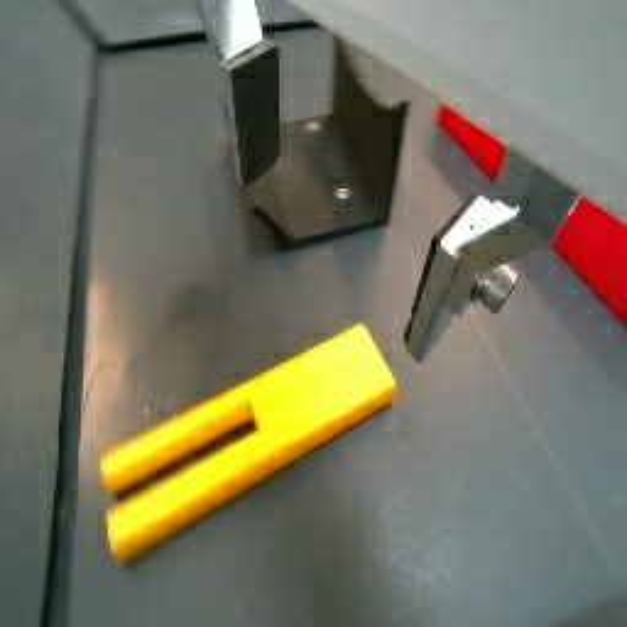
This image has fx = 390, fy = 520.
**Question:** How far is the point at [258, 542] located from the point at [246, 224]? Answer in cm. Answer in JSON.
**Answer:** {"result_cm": 17.6}

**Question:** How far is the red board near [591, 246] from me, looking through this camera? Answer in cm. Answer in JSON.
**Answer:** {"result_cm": 26.0}

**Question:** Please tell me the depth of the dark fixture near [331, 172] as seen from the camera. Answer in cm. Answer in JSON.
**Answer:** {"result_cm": 31.5}

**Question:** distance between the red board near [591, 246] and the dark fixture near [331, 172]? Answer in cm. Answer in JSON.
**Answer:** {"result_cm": 19.0}

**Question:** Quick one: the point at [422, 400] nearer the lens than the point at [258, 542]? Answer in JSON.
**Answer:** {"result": false}

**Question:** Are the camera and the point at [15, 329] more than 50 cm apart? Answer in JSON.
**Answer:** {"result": false}

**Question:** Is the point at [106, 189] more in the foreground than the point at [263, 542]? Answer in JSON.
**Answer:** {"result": false}

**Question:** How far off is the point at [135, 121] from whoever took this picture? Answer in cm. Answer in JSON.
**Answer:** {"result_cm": 36.3}

